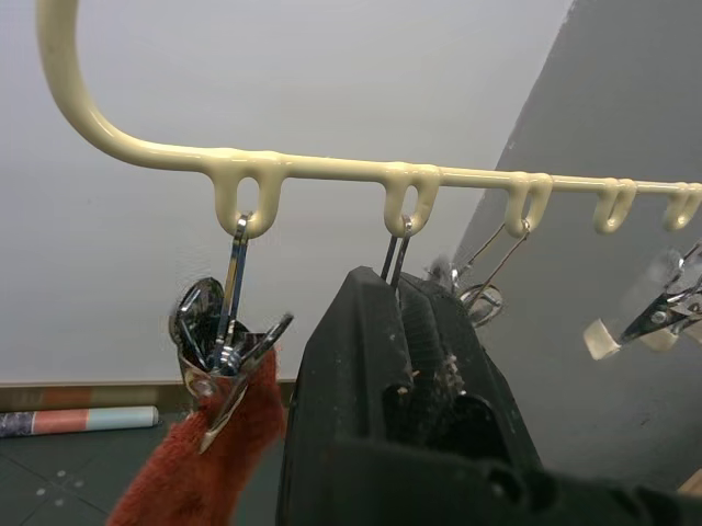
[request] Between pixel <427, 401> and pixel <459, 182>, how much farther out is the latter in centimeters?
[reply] ~6.4cm
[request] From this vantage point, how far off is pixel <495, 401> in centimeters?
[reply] ~6.6cm
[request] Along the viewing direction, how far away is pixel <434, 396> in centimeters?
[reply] ~6.8cm
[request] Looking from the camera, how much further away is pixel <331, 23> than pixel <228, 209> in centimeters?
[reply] ~52.9cm
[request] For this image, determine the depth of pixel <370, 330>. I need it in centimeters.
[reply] ~7.1cm
